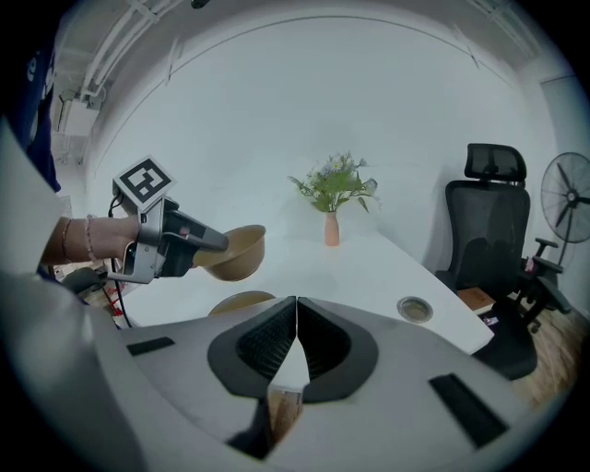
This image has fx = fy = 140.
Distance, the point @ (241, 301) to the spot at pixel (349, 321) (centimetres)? Somewhere around 19.3 centimeters.
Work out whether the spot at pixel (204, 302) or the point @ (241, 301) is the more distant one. The farther one is the spot at pixel (204, 302).
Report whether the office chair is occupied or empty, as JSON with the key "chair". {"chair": "empty"}
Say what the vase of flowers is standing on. The white table
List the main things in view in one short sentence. There is a white table with a vase of flowers, tan bowls and a small round dish, along with a hand-held gripper with a square marker, a person's arm, a black office chair and a fan.
